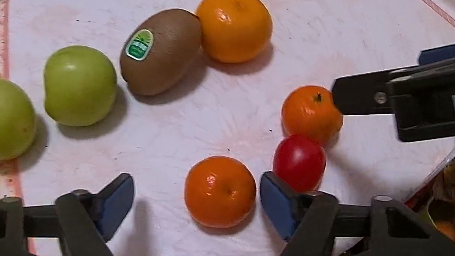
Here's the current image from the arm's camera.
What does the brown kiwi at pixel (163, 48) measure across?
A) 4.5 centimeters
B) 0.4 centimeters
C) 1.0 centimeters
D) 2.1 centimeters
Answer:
A
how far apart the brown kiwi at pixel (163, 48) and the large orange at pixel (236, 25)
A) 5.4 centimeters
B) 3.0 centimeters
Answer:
A
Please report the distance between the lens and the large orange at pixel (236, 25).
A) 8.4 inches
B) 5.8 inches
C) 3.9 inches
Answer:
A
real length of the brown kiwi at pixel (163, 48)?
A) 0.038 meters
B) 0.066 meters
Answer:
B
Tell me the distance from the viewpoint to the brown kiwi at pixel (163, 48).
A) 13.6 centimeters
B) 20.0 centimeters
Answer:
B
